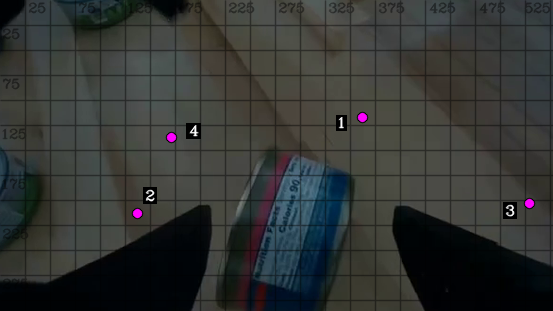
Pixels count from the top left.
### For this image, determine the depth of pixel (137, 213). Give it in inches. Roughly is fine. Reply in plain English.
That's 8 in.

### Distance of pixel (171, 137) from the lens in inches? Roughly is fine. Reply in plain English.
Roughly 10 in.

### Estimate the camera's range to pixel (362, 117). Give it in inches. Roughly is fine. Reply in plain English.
Roughly 10 in from the viewpoint.

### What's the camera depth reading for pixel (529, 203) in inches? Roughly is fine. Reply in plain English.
Looks like 8 in.

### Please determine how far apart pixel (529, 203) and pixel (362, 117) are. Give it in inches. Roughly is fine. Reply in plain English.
About 5 in.

